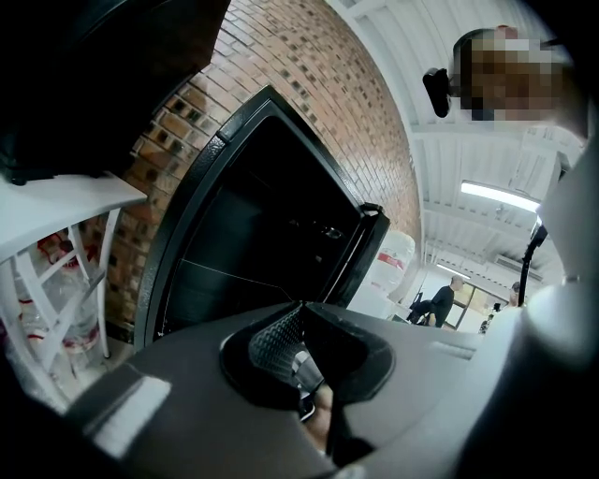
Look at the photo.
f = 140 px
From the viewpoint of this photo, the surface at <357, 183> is 85.0 cm away.
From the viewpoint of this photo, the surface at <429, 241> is 329.6 cm away.
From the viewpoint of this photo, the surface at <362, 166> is 83.2 cm away.
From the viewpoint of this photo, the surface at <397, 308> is 330.3 cm away.
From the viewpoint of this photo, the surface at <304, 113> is 51.0 cm away.
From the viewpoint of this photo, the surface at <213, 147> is 13.2 cm away.
